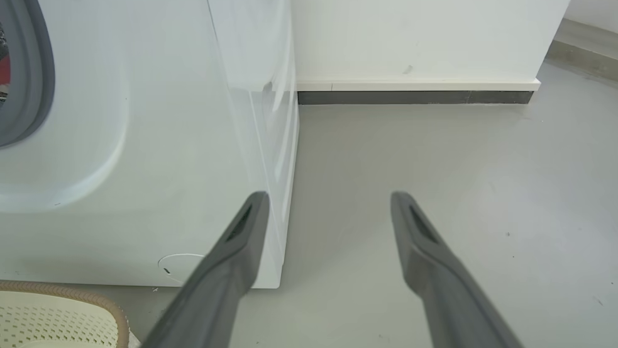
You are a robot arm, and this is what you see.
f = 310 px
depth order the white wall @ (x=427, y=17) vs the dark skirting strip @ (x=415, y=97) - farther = dark skirting strip
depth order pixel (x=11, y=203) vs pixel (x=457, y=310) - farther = pixel (x=11, y=203)
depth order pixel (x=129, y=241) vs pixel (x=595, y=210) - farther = pixel (x=595, y=210)
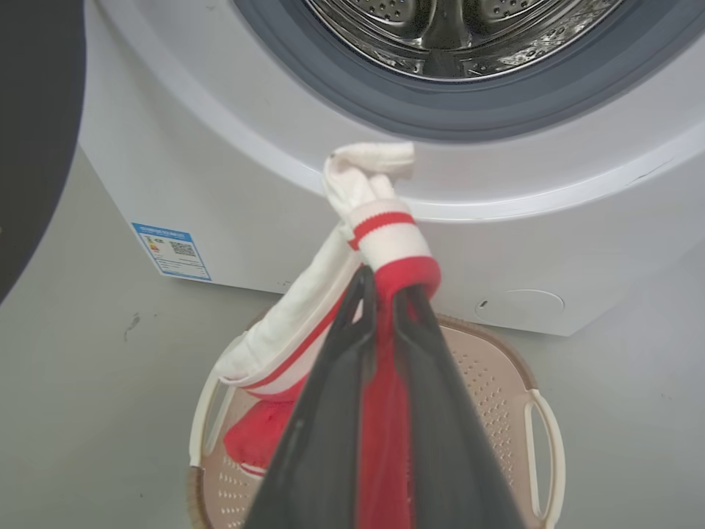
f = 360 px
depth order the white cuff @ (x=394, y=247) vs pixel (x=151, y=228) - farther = pixel (x=151, y=228)
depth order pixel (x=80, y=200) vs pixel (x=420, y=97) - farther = pixel (x=80, y=200)
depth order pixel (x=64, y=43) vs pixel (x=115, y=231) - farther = pixel (x=115, y=231)
